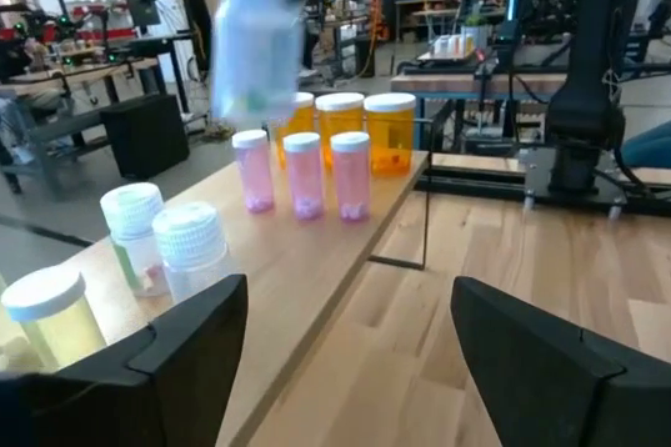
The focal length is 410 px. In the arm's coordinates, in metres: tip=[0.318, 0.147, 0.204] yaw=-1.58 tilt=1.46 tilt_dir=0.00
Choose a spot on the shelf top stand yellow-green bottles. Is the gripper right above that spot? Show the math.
Shelf top stand yellow-green bottles: pixel (14, 312)
Where the gripper would land: below the image
Offset right in the image ~ -0.121 m
Offset up in the image ~ 0.023 m
Image right, in the arm's axes = (cos(yaw), sin(yaw)) = (cos(-1.58), sin(-1.58)) = (-0.009, -1.000)
Image up, in the arm's axes = (-sin(yaw), cos(yaw)) = (1.000, -0.009)
Move = offset right * image right + offset up * image up = -0.121 * (-0.009, -1.000) + 0.023 * (1.000, -0.009) = (0.024, 0.121) m
New position = tip + move = (0.318, 0.147) + (0.024, 0.121) = (0.342, 0.268) m
Length of the move = sqrt(0.024**2 + 0.121**2) = 0.123 m
Lined up (within 0.02 m)? 0.123 >= 0.02, so no
